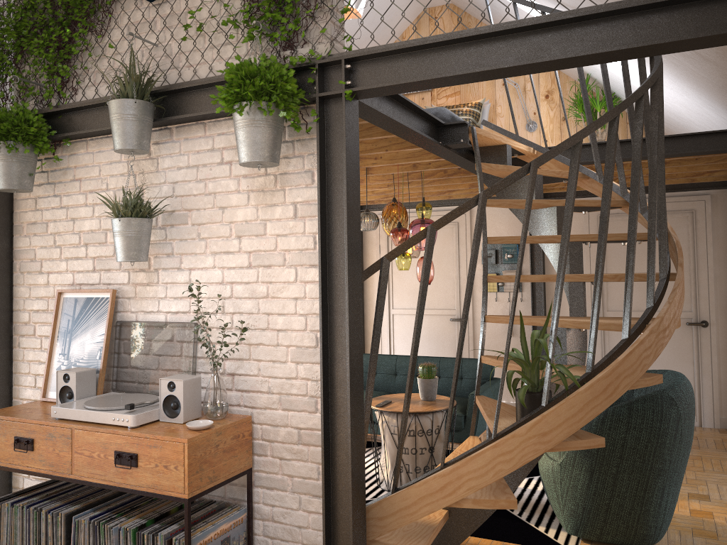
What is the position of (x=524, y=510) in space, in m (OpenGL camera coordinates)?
(1.07, -1.75, -4.17)

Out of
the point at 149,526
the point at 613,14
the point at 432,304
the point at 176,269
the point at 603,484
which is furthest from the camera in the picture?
the point at 432,304

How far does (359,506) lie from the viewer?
2.61 meters

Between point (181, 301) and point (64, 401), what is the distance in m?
0.73

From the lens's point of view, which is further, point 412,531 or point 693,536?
point 693,536

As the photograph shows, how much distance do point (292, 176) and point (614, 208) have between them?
226cm

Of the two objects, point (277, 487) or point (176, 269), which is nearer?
point (277, 487)

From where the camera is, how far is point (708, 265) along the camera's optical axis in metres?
6.24

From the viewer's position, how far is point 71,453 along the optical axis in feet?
8.95

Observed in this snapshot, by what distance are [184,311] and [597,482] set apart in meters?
2.46

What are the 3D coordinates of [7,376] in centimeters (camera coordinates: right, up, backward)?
(-202, -74, -358)

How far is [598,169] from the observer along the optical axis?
164 inches

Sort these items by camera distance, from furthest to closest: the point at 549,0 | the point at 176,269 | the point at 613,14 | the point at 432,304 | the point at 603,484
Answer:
the point at 432,304 > the point at 549,0 > the point at 603,484 > the point at 176,269 > the point at 613,14

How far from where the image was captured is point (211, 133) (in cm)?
303

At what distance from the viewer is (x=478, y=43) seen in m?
2.43

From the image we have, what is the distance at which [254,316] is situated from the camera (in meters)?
2.89

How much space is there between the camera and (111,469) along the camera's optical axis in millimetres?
2623

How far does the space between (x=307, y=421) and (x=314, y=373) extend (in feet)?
0.71

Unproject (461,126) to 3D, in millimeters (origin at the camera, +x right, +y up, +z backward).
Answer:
(597, 728, -3845)

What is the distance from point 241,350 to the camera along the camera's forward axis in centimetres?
292

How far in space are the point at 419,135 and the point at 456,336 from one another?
4.27m

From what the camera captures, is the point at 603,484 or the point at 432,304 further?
the point at 432,304

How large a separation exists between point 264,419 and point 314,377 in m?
0.33
